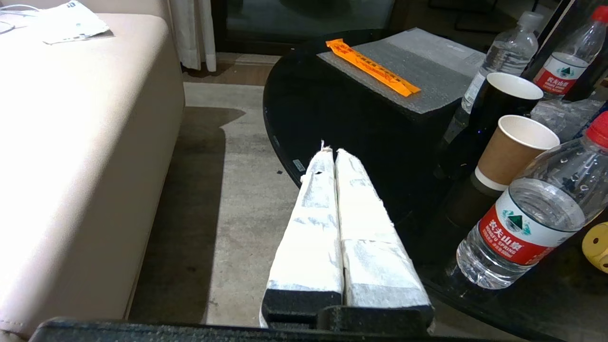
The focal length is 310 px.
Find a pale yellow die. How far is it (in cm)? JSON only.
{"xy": [596, 238], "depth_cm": 38.6}
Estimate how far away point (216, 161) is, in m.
1.08
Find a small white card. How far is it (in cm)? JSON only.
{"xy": [68, 23], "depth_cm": 66.8}
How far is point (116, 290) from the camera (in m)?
0.50
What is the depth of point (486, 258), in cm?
32.0
